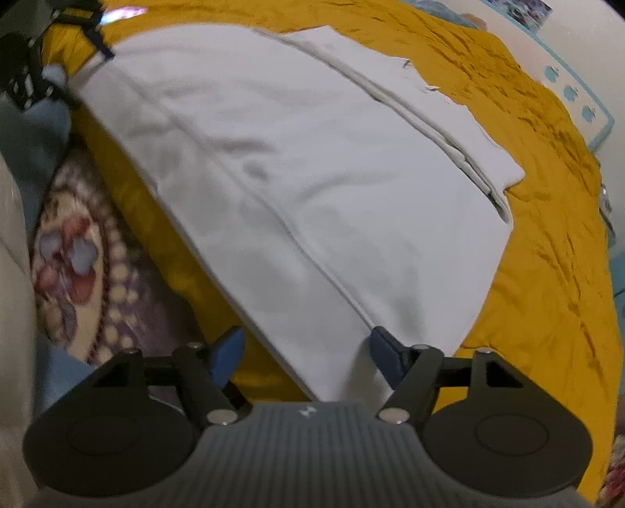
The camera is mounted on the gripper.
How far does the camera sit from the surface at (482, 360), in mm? Its depth is about 77 mm.
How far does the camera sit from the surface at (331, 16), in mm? Its depth is about 598 mm.
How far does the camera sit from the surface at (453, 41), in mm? Its depth is about 964 mm.
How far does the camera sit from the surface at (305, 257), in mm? Its depth is about 154 mm.
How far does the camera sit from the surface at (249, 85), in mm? Its depth is about 213 mm.
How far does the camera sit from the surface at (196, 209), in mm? Its depth is about 160 mm.
